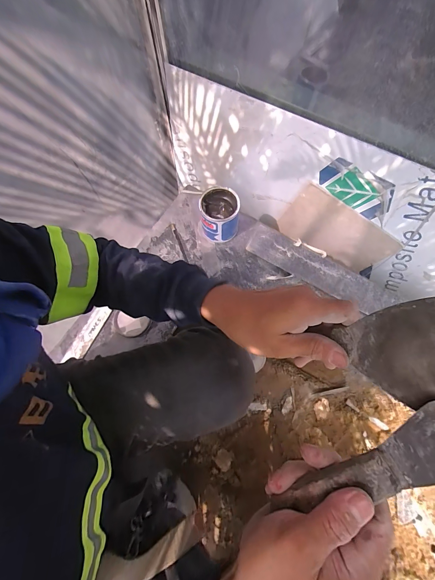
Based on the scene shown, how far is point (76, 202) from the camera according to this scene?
758 mm

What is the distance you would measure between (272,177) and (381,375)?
74.7 centimetres

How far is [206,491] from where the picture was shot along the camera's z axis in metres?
0.73

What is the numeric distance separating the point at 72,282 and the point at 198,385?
0.18m

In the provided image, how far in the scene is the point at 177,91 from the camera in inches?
29.77

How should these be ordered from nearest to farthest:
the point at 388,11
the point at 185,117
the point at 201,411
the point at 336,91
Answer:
the point at 201,411 → the point at 388,11 → the point at 336,91 → the point at 185,117

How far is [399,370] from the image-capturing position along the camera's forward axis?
21.1 centimetres

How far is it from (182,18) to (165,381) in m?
0.85

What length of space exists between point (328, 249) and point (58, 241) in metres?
0.86

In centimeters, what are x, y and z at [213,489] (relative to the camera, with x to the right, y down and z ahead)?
(-0.4, 48.3, 73.1)

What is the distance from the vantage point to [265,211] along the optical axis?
96.6cm

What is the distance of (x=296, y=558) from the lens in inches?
7.56

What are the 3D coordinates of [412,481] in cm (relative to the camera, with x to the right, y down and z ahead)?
(13.7, 13.1, 19.6)

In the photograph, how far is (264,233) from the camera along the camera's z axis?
28.54 inches

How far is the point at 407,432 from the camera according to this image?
7.83 inches

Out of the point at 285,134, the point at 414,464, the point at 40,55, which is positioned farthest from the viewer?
the point at 285,134

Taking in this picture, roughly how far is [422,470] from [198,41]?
1.02 metres

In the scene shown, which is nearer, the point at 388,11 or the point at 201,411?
the point at 201,411

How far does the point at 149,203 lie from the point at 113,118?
40.0 cm

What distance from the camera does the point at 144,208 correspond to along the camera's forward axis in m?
1.09

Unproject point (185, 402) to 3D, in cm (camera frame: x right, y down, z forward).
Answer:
(-3.3, 11.9, 31.4)

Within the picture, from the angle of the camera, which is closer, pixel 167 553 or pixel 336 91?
pixel 167 553

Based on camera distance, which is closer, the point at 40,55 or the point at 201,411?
the point at 201,411
